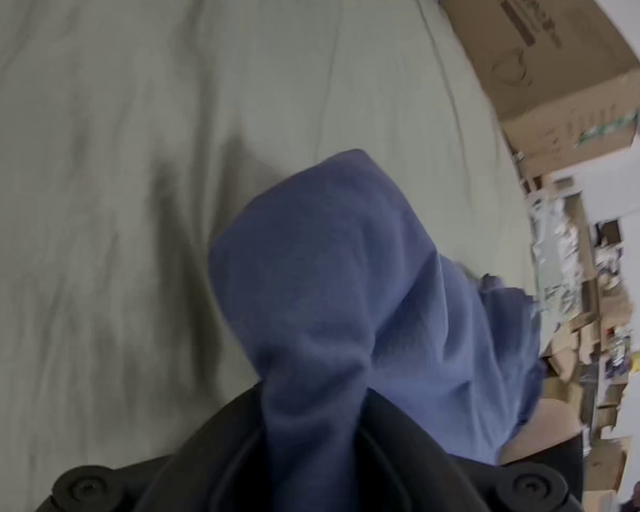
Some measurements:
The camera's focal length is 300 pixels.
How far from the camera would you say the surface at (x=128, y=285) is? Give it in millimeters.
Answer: 82
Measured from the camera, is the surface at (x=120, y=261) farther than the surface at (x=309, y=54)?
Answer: No.
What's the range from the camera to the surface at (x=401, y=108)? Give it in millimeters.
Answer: 236
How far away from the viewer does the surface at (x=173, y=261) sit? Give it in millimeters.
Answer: 93
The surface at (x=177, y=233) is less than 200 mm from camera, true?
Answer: Yes.
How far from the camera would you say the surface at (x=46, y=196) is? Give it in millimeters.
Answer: 66
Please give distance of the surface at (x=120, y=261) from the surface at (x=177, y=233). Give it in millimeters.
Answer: 22
